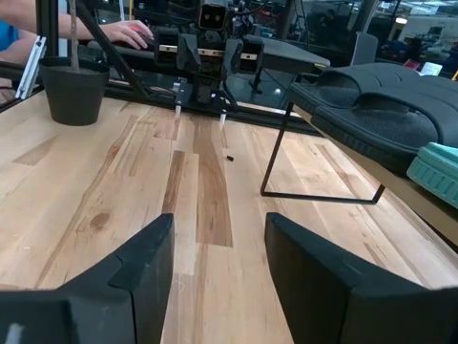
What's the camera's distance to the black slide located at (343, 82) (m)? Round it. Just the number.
0.33

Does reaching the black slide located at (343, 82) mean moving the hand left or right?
right

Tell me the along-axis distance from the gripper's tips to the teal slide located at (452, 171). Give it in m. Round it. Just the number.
0.07

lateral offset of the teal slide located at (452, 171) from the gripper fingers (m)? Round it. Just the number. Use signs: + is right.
0.14

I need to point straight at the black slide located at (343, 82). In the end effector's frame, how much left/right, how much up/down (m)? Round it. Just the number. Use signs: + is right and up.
0.15, 0.03

